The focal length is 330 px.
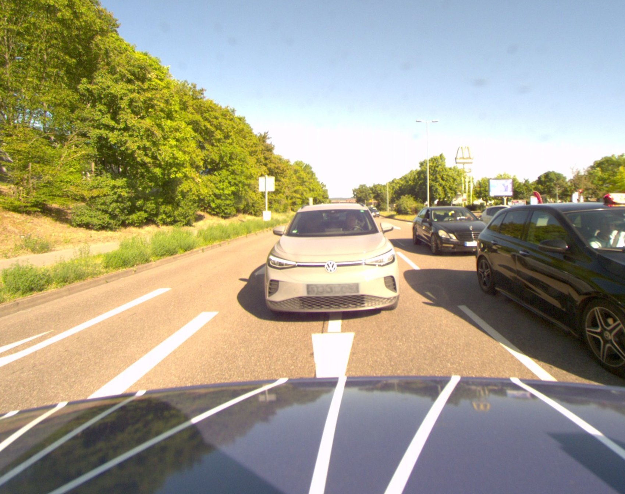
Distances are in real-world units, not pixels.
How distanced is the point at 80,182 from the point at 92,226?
6.16 feet

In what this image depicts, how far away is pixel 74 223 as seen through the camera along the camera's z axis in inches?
582

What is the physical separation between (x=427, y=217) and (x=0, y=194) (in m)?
17.7

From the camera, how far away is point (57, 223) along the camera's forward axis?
48.8 ft

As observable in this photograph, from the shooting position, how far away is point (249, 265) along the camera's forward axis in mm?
10404

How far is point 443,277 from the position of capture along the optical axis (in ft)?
24.7

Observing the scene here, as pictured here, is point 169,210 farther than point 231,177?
No

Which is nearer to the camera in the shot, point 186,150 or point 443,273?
point 443,273

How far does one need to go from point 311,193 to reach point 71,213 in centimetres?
6180

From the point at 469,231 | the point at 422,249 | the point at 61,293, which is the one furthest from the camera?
the point at 422,249

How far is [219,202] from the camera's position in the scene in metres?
29.3

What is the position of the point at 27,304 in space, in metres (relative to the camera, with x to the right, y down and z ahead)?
(-4.95, 0.95, 6.54)

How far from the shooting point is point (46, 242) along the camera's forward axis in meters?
12.8

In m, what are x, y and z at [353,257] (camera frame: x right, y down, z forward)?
(0.57, 0.13, 4.51)

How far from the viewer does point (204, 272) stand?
9716mm

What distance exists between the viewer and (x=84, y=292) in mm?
7605

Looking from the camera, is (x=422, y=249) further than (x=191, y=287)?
Yes

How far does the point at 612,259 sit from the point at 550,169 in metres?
71.0

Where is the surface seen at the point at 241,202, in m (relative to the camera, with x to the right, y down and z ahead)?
(-6.98, -4.56, 34.30)

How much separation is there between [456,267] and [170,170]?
14.8 meters

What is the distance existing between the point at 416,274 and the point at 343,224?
3.17m

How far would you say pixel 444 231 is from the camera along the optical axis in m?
9.64

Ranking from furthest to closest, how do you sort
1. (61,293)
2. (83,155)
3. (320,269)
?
(83,155) → (61,293) → (320,269)
